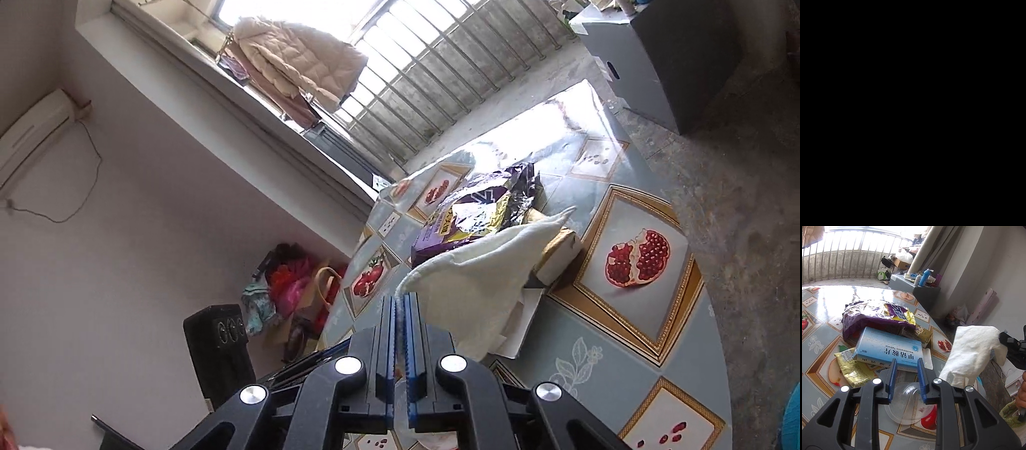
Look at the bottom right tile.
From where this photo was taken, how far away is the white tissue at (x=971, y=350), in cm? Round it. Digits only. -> 15
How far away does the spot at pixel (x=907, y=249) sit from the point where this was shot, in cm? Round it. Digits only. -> 116
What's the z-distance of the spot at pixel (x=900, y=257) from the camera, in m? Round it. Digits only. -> 1.14
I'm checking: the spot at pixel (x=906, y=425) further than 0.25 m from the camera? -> No
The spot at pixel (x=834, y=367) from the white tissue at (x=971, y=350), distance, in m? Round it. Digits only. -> 0.25
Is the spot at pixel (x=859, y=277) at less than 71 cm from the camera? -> No
